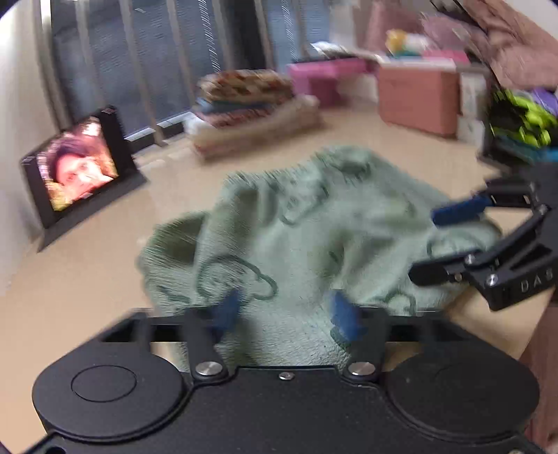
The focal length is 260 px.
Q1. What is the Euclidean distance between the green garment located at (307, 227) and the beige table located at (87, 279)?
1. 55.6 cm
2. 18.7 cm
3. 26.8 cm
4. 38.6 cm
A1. 3

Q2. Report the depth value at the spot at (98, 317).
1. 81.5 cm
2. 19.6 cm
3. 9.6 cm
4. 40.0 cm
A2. 2

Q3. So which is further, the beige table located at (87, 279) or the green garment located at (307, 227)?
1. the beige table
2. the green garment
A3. 1

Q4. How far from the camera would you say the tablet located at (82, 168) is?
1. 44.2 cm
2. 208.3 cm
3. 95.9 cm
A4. 1

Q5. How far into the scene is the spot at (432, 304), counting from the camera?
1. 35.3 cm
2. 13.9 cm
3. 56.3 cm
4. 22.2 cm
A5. 2

